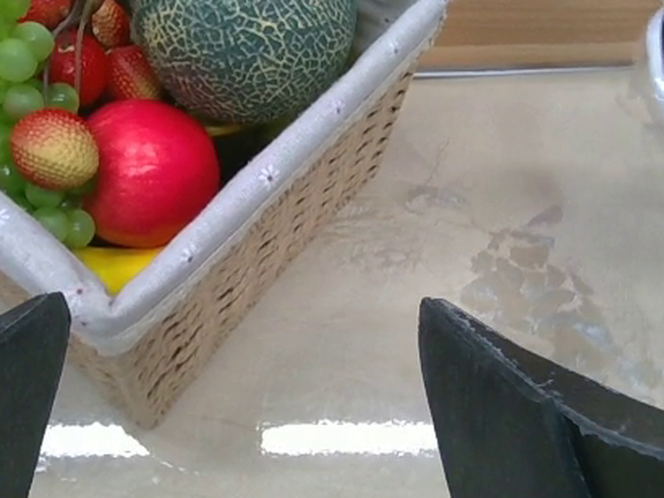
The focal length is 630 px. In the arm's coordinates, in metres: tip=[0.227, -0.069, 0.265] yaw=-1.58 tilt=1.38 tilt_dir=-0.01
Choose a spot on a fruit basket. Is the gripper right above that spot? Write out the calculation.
Fruit basket: at (144, 334)
Spot straight below the gripper: (234, 477)
Gap right in the picture ~ -0.038 m
Gap up in the picture ~ 0.033 m
Picture right, in the arm's axes = (cos(yaw), sin(yaw)) = (cos(-1.58), sin(-1.58)) = (-0.009, -1.000)
Picture up, in the arm's axes = (-sin(yaw), cos(yaw)) = (1.000, -0.009)
Move = gap right * picture right + gap up * picture up = -0.038 * (-0.009, -1.000) + 0.033 * (1.000, -0.009) = (0.033, 0.038) m
New position = tip + move = (0.227, -0.069) + (0.033, 0.038) = (0.260, -0.031) m
Length of the move = sqrt(0.033**2 + 0.038**2) = 0.050 m
Lined up (within 0.02 m)? 0.050 >= 0.02, so no
